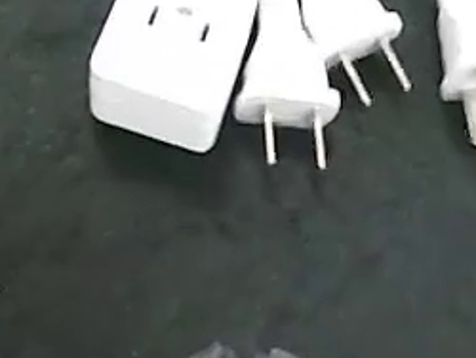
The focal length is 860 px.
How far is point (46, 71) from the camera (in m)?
0.203
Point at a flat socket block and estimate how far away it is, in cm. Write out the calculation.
Position in the image: (164, 48)
Edge pixels: (114, 5), (245, 49)
Size in pixels = √((245 − 114)² + (49 − 5)²) = 138 px
Actual size ≈ 3.1 cm
Depth = focal length × actual size ÷ size in pixels = 860 × 3.1 ÷ 138 = 19.3 cm
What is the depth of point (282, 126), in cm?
21.4
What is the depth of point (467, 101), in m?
0.222
